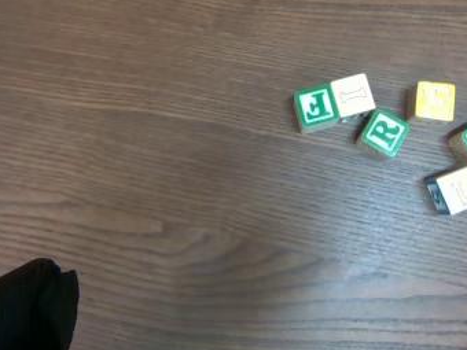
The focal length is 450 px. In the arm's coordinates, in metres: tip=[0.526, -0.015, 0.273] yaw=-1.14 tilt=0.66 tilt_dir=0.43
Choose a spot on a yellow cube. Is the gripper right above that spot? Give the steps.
Yellow cube: pixel (431, 98)
Spot straight below the gripper: (276, 239)
Offset right in the picture ≈ 0.122 m
Offset up in the picture ≈ 0.113 m
Picture right, in the arm's axes = (cos(yaw), sin(yaw)) = (cos(-1.14), sin(-1.14)) = (0.418, -0.909)
Picture up, in the arm's axes = (-sin(yaw), cos(yaw)) = (0.909, 0.418)
Move = offset right × picture right + offset up × picture up = 0.122 × (0.418, -0.909) + 0.113 × (0.909, 0.418) = (0.154, -0.064) m
Target = tip + move = (0.526, -0.015) + (0.154, -0.064) = (0.680, -0.079) m
Distance to move = √(0.154² + (-0.064)²) = 0.167 m
Lined up (within 0.02 m)? 0.167 ≥ 0.02, so no
